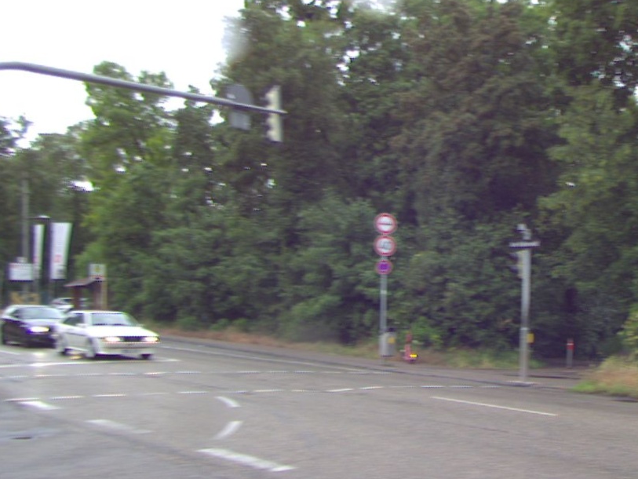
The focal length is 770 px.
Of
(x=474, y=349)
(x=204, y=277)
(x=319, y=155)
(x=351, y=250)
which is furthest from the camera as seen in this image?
(x=204, y=277)

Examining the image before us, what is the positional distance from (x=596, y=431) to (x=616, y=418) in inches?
44.3

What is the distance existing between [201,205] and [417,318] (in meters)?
16.9

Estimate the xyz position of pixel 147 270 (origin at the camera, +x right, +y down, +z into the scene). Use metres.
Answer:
(-9.53, 1.76, 45.33)

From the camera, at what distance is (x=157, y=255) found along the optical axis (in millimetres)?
47060

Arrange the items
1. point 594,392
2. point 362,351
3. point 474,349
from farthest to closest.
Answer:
1. point 362,351
2. point 474,349
3. point 594,392

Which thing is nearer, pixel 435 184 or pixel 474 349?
pixel 474 349

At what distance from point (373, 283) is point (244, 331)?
324 inches

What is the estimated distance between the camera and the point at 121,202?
4773 cm

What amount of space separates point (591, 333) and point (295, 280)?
13.9 m

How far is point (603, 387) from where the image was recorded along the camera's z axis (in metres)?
14.9

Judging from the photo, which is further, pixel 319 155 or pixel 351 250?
pixel 319 155

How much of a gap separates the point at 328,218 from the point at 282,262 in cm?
400

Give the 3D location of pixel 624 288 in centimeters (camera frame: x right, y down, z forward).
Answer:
(934, 139, 2269)

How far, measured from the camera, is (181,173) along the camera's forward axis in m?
45.5

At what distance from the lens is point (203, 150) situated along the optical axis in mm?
46669

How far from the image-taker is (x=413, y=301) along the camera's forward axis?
2778cm

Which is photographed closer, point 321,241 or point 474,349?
point 474,349

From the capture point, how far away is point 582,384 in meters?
15.3

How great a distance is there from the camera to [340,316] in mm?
31211

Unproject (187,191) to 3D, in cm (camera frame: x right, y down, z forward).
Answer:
(-691, -236, 4325)

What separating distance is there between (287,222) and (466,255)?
457 inches

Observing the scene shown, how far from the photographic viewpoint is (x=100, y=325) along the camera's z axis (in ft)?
72.5
